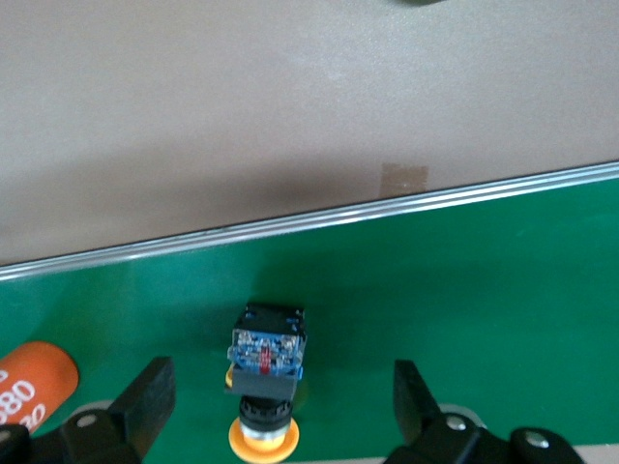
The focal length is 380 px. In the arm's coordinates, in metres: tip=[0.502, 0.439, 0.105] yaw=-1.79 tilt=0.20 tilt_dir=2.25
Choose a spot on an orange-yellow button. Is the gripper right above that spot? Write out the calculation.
Orange-yellow button: at (268, 356)
Going straight down, the gripper lands at: (293, 346)
Gap right in the picture: about -0.012 m
Gap up in the picture: about -0.005 m
Picture right, in the arm's axes = (cos(yaw), sin(yaw)) = (cos(-1.79), sin(-1.79)) = (-0.217, -0.976)
Picture up, in the arm's axes = (-sin(yaw), cos(yaw)) = (0.976, -0.217)
Move = gap right * picture right + gap up * picture up = -0.012 * (-0.217, -0.976) + (-0.005) * (0.976, -0.217) = (-0.002, 0.013) m
Goal = tip + move = (0.502, 0.439) + (-0.002, 0.013) = (0.500, 0.452) m
Distance to move = sqrt((-0.002)^2 + 0.013^2) = 0.013 m
Lined up (within 0.02 m)? 0.013 < 0.02, so yes
